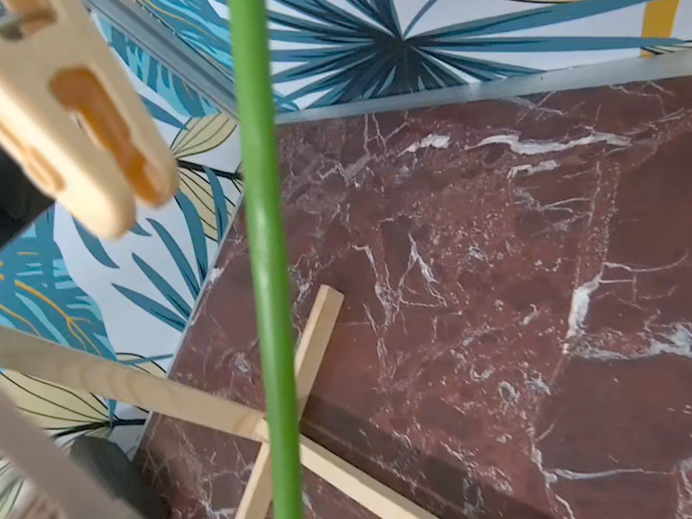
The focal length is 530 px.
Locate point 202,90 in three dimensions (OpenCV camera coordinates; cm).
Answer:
(-20.2, -21.5, 73.7)

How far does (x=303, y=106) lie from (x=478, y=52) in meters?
0.289

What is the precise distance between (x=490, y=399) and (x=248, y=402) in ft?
0.873

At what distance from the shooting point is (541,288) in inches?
15.53

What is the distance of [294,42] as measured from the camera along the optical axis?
60.4 cm

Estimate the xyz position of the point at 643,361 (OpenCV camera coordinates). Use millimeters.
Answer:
(174, 58, 336)

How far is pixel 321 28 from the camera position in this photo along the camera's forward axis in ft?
1.855

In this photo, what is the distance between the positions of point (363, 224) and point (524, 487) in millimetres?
277

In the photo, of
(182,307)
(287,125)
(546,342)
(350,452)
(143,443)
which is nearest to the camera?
(546,342)

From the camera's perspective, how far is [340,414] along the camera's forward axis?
0.461 m

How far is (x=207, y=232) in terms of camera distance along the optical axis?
779mm

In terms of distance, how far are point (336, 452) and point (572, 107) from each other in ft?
1.040

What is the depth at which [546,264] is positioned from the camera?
40.0 centimetres

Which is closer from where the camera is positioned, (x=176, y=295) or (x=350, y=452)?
(x=350, y=452)

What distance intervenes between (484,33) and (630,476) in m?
0.340

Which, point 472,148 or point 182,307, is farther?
point 182,307

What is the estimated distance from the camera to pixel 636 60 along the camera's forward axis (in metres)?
0.445

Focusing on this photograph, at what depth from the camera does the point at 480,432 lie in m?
0.377

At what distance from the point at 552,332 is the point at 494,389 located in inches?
2.09

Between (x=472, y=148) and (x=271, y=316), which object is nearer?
(x=271, y=316)

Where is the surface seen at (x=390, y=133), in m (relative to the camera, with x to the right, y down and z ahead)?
(0.042, -0.118, 0.569)

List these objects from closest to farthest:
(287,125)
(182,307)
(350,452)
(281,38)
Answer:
(350,452), (281,38), (287,125), (182,307)

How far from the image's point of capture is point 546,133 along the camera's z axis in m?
0.447
